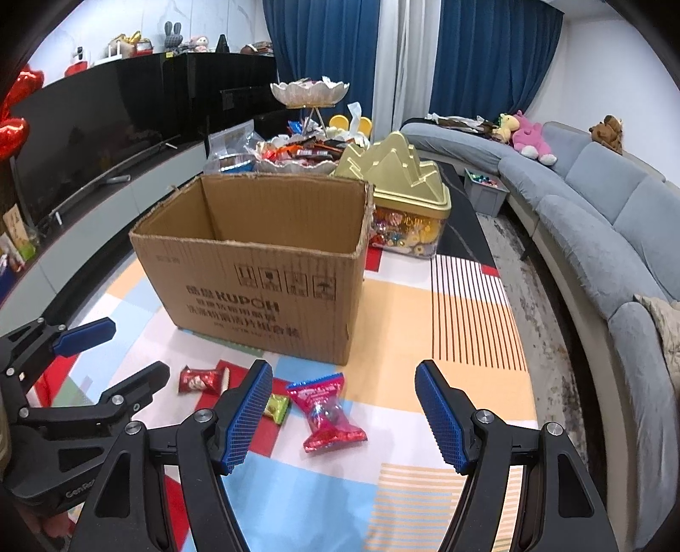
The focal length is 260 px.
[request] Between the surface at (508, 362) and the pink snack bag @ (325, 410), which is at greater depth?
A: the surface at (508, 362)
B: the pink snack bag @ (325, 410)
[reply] A
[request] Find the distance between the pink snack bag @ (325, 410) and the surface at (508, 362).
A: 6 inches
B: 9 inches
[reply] B
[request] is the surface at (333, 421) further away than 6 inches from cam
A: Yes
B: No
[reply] A
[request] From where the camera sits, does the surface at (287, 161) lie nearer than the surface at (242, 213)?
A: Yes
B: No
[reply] B
